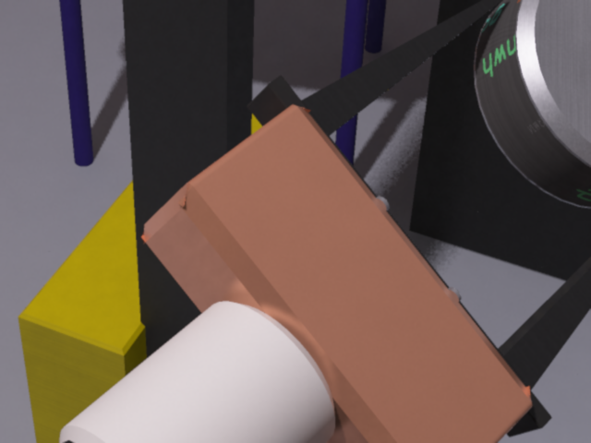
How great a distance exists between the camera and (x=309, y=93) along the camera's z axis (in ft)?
6.766

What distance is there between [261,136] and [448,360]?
0.270ft

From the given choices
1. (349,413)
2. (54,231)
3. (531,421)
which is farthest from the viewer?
(54,231)

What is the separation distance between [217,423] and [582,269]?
0.152 metres

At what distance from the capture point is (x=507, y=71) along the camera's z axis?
43.0 cm

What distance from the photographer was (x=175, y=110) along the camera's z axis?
1.067 m

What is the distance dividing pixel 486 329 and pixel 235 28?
0.803m

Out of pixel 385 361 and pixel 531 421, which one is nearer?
pixel 385 361

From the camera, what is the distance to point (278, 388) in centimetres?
34.3

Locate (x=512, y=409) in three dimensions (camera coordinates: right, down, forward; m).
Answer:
(0.062, 0.054, 0.374)

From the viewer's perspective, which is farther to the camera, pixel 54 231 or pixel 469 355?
pixel 54 231

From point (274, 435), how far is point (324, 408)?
18 millimetres

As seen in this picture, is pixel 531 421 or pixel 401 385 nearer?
pixel 401 385

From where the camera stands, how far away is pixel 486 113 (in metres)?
0.443

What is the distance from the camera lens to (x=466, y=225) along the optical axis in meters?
1.779

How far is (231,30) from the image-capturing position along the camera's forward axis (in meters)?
1.001

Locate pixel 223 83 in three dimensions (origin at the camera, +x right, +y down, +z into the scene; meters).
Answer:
(-0.057, -0.108, 1.028)

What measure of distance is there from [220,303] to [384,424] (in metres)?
0.056

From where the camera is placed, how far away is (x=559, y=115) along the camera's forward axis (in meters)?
0.419

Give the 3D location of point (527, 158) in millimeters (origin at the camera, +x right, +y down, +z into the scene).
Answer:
(77, -21, 437)

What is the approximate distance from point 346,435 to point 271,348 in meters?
0.038

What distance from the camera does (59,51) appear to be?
2.120 metres

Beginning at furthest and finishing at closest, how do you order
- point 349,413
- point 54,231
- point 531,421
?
1. point 54,231
2. point 531,421
3. point 349,413
